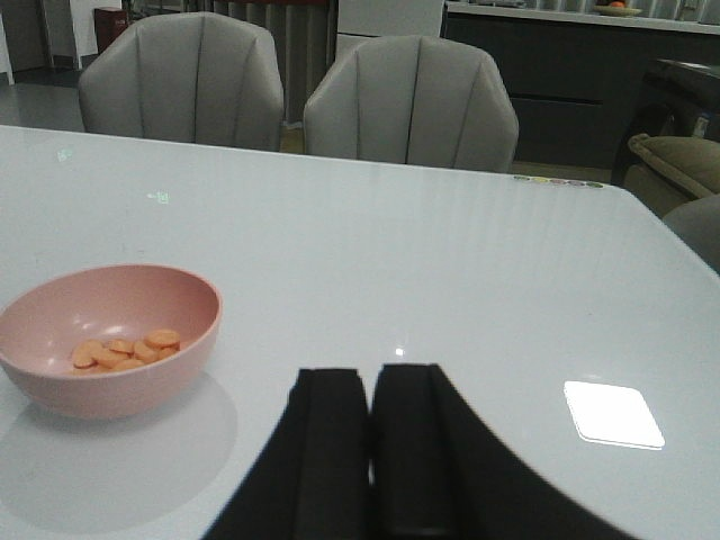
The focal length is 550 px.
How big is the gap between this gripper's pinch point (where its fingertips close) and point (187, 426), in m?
0.270

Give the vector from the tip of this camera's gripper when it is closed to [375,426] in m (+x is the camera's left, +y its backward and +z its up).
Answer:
(0.000, 0.023, 0.003)

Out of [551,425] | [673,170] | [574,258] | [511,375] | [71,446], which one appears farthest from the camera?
[673,170]

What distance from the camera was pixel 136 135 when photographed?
1360mm

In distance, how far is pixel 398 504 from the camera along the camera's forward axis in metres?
0.075

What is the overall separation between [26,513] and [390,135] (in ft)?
3.733

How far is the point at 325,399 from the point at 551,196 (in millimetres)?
781

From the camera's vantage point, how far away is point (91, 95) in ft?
4.193

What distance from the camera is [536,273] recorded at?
23.06 inches

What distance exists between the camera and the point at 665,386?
0.429 m

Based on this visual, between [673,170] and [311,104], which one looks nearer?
[311,104]

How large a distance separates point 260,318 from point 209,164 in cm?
43.0

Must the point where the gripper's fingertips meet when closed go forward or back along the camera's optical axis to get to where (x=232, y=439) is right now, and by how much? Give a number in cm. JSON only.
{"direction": "forward", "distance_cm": 22.8}

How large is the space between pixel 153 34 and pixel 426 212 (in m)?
0.963

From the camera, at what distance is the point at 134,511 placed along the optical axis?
29.5cm

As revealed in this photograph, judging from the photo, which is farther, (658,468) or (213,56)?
(213,56)

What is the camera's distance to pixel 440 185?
2.714 ft

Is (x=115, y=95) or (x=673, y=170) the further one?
(x=673, y=170)

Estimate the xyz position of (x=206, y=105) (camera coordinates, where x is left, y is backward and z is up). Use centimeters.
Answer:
(37.0, -136.9, 37.4)

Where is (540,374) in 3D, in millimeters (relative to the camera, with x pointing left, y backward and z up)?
(-142, -430, -90)

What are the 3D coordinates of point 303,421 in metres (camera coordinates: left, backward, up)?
(0.009, -0.092, -0.027)

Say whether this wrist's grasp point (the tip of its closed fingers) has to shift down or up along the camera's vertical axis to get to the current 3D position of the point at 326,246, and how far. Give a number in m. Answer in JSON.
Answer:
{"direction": "up", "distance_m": 0.043}

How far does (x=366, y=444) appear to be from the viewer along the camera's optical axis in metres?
0.089

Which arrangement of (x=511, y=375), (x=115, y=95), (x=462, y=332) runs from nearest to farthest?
(x=511, y=375), (x=462, y=332), (x=115, y=95)

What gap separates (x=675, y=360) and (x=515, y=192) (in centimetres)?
39.6

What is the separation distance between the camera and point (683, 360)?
18.23 inches

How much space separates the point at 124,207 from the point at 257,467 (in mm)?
640
